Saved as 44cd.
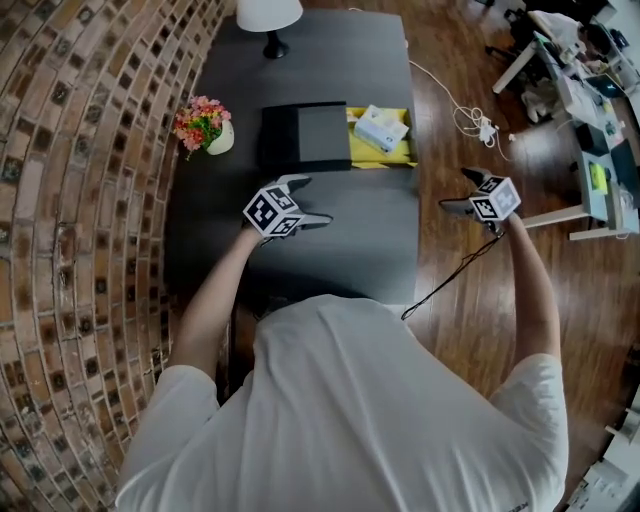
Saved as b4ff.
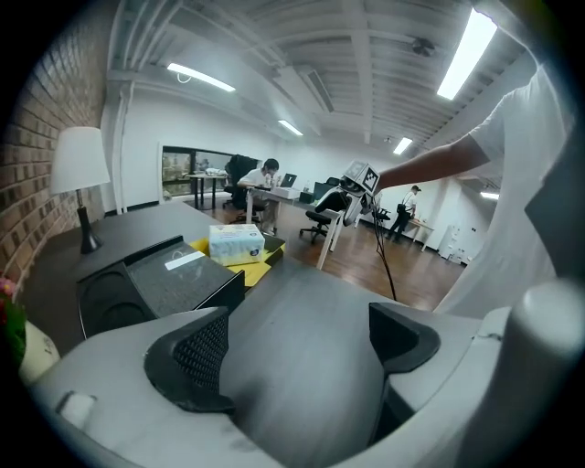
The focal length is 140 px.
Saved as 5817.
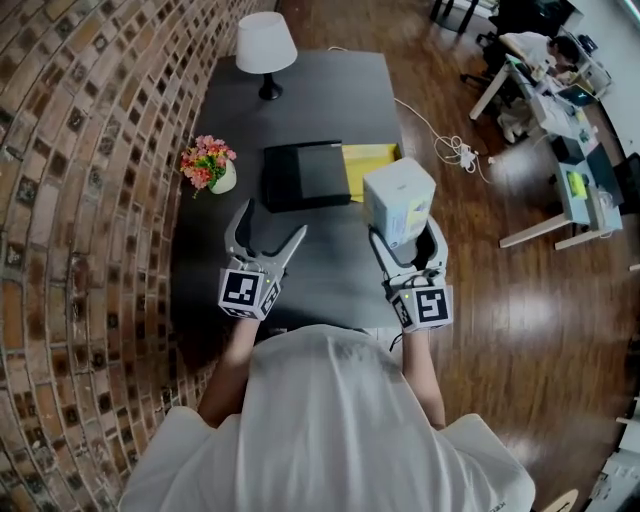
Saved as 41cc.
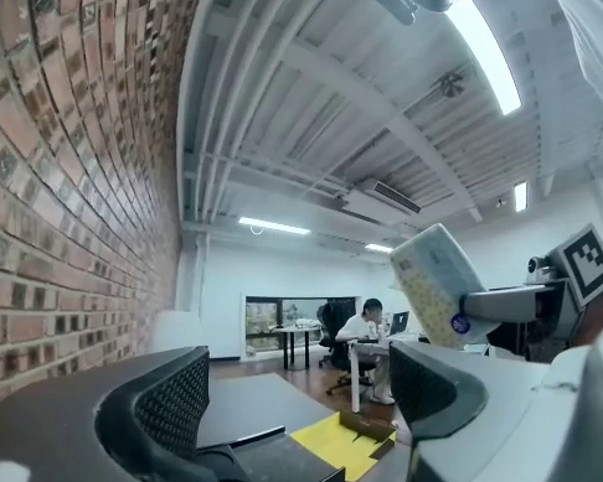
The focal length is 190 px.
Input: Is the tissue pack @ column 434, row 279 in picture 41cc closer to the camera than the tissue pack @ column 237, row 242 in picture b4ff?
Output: yes
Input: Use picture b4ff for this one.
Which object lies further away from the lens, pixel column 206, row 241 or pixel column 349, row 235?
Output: pixel column 349, row 235
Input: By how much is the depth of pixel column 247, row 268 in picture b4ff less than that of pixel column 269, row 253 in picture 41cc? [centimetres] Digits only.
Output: 368.4
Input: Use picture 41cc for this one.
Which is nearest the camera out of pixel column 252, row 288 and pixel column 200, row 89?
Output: pixel column 200, row 89
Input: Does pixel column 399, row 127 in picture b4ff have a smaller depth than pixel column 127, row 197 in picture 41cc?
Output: no
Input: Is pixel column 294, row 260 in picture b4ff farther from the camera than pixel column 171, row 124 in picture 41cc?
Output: no
